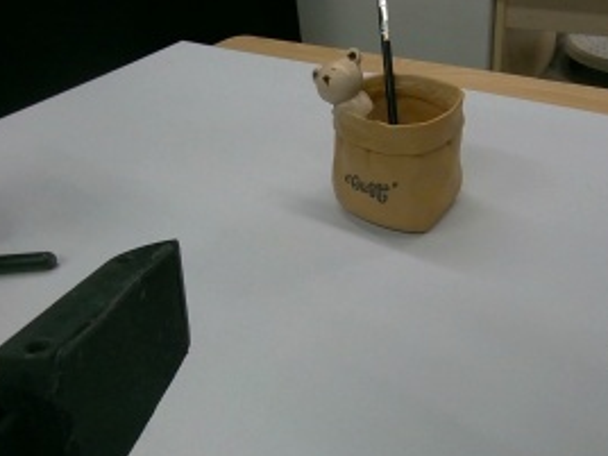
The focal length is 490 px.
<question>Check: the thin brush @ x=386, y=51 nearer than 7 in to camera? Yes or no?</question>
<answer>no</answer>
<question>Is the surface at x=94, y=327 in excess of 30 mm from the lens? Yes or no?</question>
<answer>yes</answer>
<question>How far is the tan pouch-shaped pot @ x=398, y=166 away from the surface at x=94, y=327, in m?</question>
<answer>Around 0.228 m, point to point.</answer>
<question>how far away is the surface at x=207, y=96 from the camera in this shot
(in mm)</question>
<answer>It's 538 mm away.</answer>
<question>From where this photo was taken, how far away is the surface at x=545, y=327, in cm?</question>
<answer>23.3 cm or so.</answer>
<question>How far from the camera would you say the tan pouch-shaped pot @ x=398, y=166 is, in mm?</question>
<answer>It's 276 mm away.</answer>
